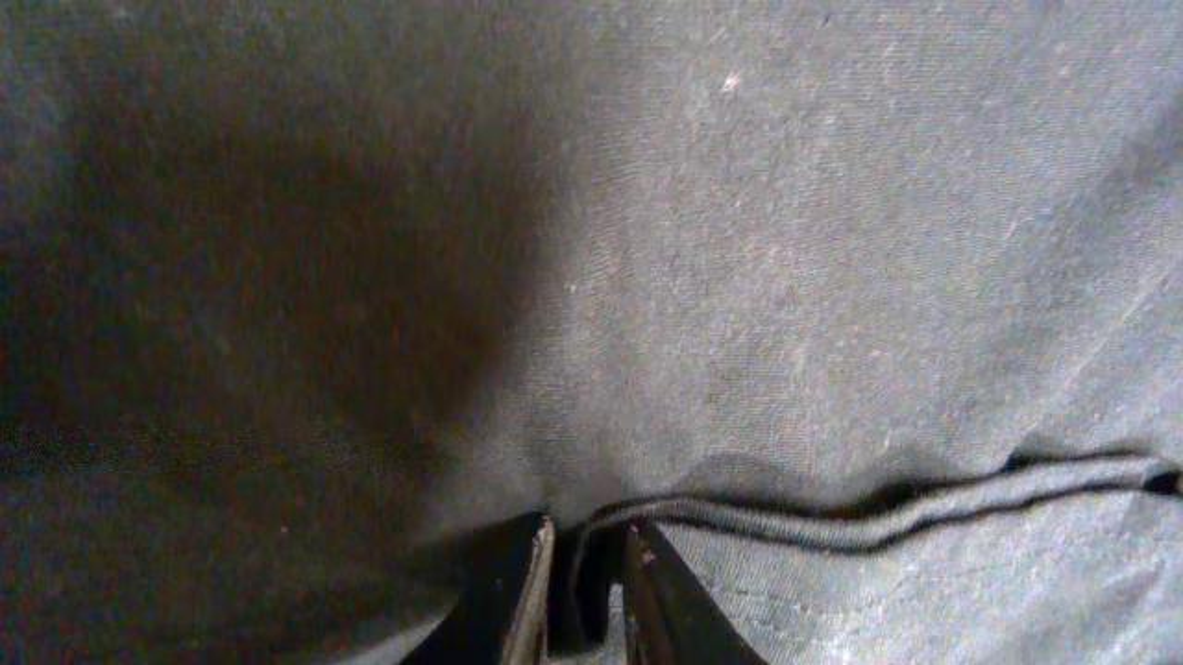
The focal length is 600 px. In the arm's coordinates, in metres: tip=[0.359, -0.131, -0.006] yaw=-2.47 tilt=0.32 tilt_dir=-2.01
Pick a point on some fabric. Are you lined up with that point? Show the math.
Fabric: pixel (466, 265)
Where the gripper would land: (585, 541)
Gap right in the image ≈ -0.016 m
Gap up in the image ≈ 0.046 m
Image right, in the arm's axes = (cos(yaw), sin(yaw)) = (cos(-2.47), sin(-2.47)) = (-0.783, -0.622)
Image up, in the arm's axes = (-sin(yaw), cos(yaw)) = (0.622, -0.783)
Move = gap right × image right + gap up × image up = -0.016 × (-0.783, -0.622) + 0.046 × (0.622, -0.783) = (0.041, -0.026) m
New position = tip + move = (0.359, -0.131) + (0.041, -0.026) = (0.400, -0.157) m
Distance to move = √(0.041² + (-0.026)²) = 0.049 m
Lined up (within 0.02 m)? 0.049 ≥ 0.02, so no
